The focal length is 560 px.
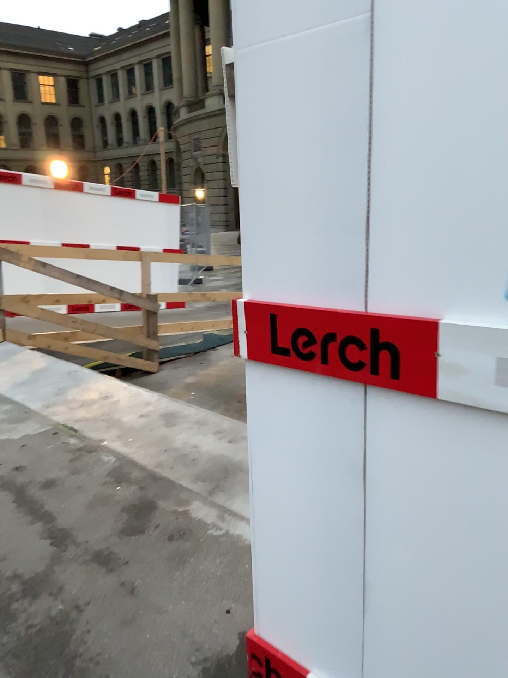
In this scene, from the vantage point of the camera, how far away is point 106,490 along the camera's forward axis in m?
2.70

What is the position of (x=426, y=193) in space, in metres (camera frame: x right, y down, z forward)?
(0.30, -0.24, 0.98)

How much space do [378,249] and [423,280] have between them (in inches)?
4.3

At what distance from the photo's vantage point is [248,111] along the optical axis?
1.26 m

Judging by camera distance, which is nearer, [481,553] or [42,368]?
[481,553]

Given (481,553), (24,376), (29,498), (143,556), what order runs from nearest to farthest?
(481,553)
(143,556)
(29,498)
(24,376)

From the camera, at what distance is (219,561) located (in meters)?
2.13

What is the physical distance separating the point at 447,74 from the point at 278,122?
38cm

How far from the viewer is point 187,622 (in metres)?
1.84

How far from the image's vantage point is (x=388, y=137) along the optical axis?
102 cm

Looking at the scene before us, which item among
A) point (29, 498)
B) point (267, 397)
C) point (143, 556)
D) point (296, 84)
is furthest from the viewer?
point (29, 498)

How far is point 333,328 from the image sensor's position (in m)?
1.16

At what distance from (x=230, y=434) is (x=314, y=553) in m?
1.94

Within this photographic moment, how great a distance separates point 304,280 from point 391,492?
48 centimetres

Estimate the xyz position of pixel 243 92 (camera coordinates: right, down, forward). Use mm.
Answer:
(-21, -532, 1252)

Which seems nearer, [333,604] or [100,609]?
[333,604]

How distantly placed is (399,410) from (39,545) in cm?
181

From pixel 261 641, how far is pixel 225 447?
1566 mm

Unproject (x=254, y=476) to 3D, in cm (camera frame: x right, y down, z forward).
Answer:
(0, 38, 148)

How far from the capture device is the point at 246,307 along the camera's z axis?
138cm

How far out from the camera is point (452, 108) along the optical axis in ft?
3.04

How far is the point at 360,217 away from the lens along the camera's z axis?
3.58ft

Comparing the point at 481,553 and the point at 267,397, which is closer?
the point at 481,553
